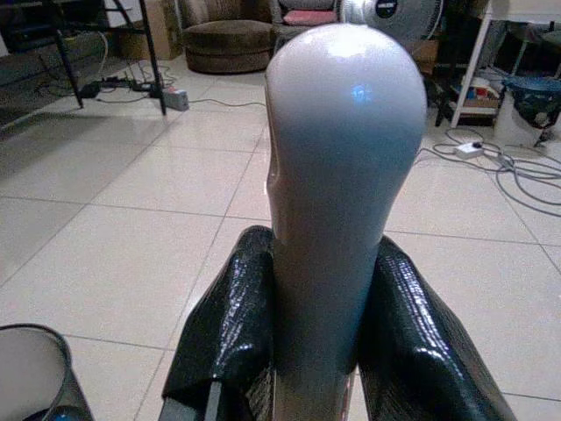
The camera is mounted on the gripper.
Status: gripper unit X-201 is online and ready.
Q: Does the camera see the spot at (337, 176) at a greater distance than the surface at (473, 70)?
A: Nope.
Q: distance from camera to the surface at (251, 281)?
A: 63 mm.
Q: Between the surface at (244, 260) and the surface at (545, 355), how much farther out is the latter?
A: 719 mm.
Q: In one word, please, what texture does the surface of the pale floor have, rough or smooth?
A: Smooth
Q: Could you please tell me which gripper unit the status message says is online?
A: Unit X-201
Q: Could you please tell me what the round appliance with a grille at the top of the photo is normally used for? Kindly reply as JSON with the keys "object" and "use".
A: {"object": "fan", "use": "moving air to cool people or a room"}
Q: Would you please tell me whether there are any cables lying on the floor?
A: Yes, there are.
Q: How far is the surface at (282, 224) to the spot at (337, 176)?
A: 13 mm.
